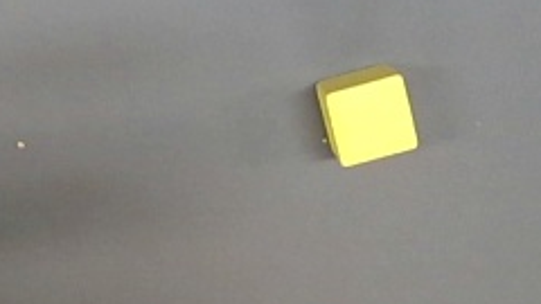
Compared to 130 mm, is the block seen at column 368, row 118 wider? No.
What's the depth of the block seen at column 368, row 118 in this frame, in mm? 544
